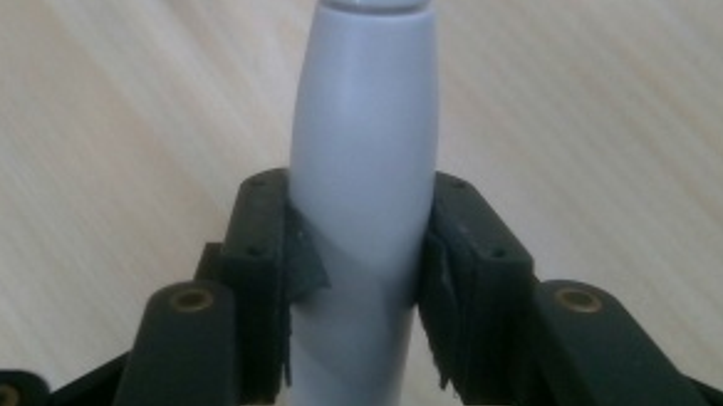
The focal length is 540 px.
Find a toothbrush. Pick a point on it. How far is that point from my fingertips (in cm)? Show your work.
Where the fingertips would meet: at (343, 206), depth ≈ 11.2 cm
Toothbrush: at (365, 107), depth ≈ 7.7 cm
Ahead = object depth - fingertip depth = 7.7 - 11.2 = -3.5 cm
Right of the fingertips ≈ 0.0 cm
Down from the fingertips ≈ -1.6 cm
Straight-line distance = √(ahead² + right² + down²) = √((-3.5)² + 0.0² + (-1.6)²) = 3.8 cm
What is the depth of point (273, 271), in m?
0.072
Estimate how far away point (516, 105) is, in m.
0.214
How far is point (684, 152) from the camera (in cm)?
21.1
